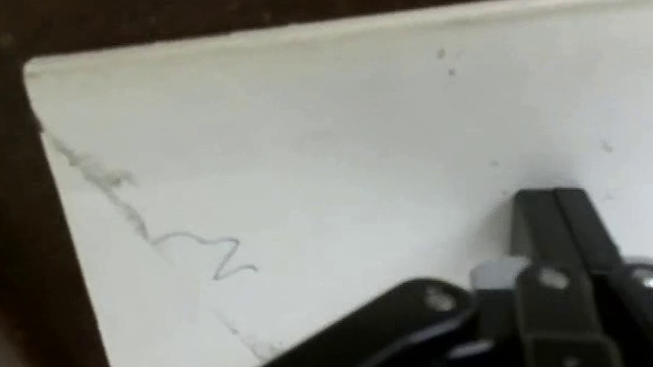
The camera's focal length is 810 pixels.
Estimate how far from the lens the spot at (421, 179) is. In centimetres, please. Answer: 17.1
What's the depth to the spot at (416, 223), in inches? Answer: 6.9
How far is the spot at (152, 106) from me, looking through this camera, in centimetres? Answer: 16.8
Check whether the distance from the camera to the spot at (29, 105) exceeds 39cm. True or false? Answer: false
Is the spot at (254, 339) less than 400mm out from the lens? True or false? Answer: true
